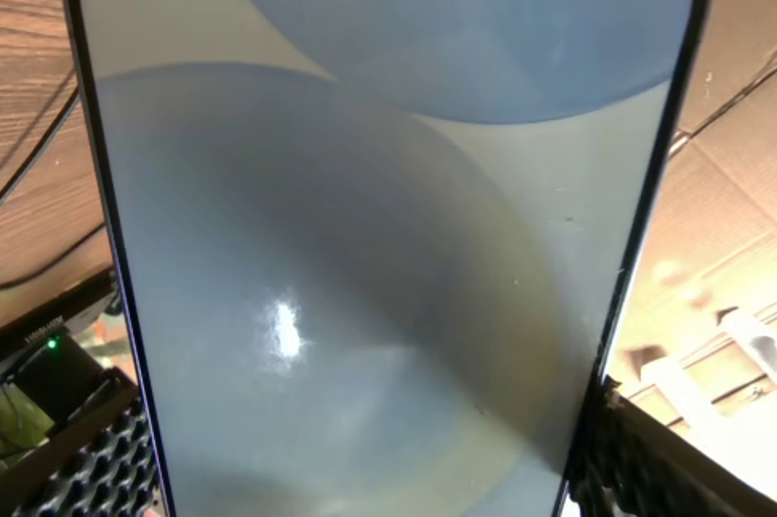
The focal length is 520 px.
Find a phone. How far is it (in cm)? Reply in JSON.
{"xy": [383, 245], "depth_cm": 7.5}
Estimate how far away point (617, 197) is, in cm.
6.9
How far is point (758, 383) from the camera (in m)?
0.85
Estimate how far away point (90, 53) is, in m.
0.07
